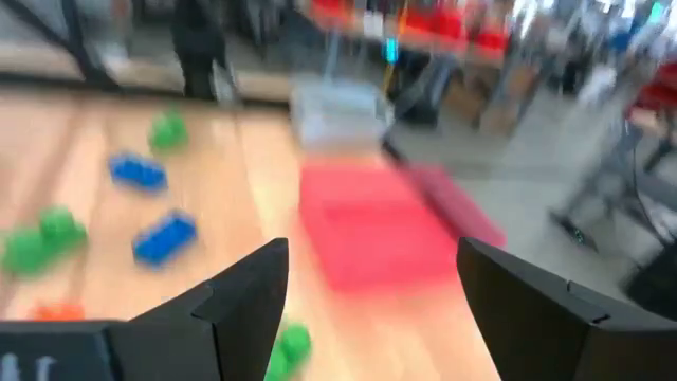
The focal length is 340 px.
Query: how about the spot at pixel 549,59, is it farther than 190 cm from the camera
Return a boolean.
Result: true
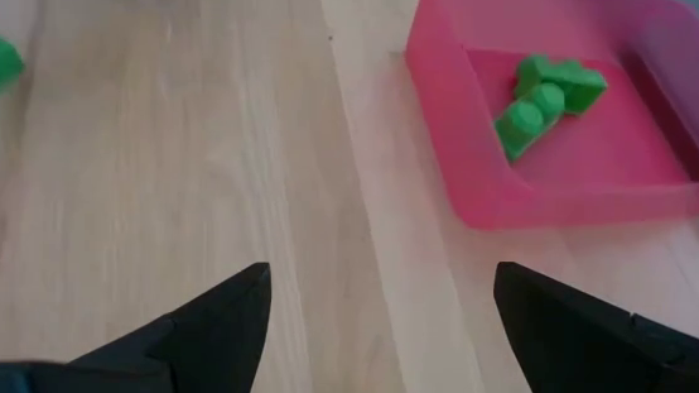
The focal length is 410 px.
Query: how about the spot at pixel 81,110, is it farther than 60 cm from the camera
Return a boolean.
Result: false
